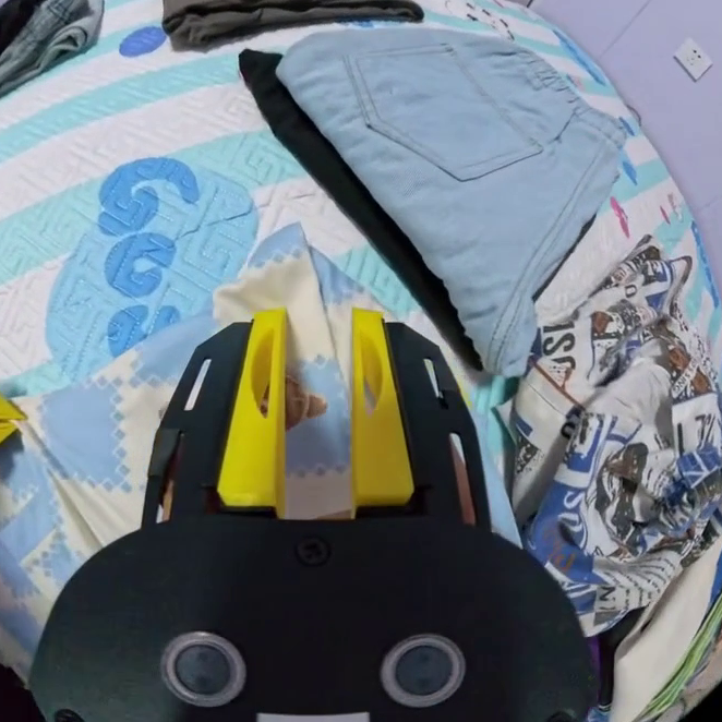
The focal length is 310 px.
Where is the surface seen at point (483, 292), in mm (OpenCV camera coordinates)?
(73, -38, 171)

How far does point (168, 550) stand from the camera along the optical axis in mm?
44

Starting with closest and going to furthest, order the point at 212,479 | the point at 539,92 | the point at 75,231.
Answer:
the point at 212,479
the point at 75,231
the point at 539,92

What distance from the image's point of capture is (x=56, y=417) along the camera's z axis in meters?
0.138

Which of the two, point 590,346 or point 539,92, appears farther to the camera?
point 539,92

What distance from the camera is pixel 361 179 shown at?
0.597ft

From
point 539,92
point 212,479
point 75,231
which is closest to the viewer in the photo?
point 212,479

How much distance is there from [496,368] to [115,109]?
37.5 centimetres

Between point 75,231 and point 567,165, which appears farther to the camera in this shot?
point 567,165

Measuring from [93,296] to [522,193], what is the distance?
32.4 cm

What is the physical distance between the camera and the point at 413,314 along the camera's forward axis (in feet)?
0.734

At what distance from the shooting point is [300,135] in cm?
19.5

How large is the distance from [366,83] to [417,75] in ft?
0.198

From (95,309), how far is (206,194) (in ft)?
0.381

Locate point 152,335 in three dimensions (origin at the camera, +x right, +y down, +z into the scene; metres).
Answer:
(-0.131, -0.013, 0.166)

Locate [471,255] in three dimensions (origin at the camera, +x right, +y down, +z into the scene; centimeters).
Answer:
(6.7, -6.0, 17.1)

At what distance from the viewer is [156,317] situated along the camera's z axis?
0.563 ft

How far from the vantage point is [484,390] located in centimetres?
23.2

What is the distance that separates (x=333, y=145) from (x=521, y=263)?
0.504 feet

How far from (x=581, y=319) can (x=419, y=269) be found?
0.121 m

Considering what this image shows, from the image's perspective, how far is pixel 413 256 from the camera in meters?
0.202

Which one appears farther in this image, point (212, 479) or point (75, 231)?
point (75, 231)

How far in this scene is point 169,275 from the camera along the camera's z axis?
176mm
